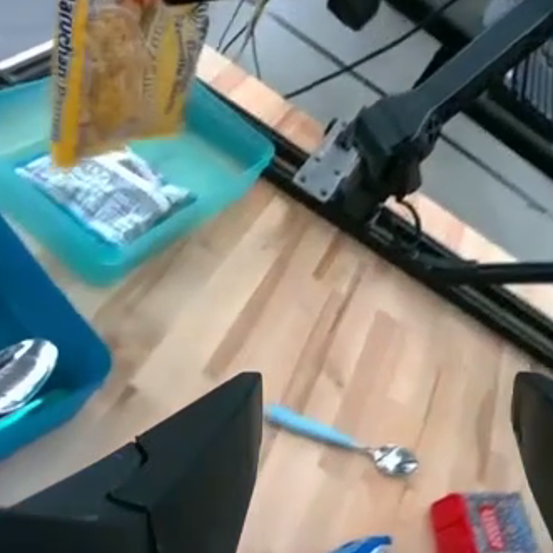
How far is the metal spoon @ (10, 378) from the end of the gripper fingers? In millimeters, please. -> 371
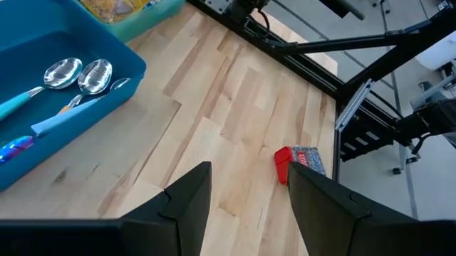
How far is the yellow ramen packet from the end of the gripper fingers? In millimeters, please. -> 397
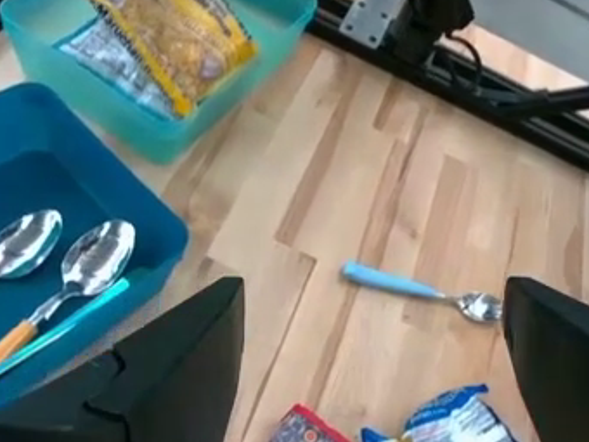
How far is the spoon @ (21, 247) from the end of the gripper fingers? In millimeters, please. -> 371
